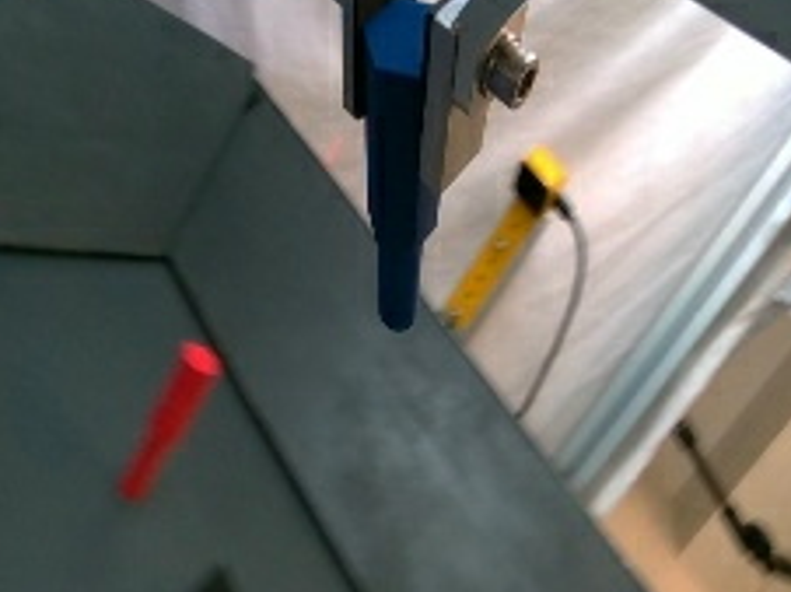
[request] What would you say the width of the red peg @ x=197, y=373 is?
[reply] 2.5 centimeters
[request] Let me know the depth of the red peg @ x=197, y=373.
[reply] 35.5 centimeters
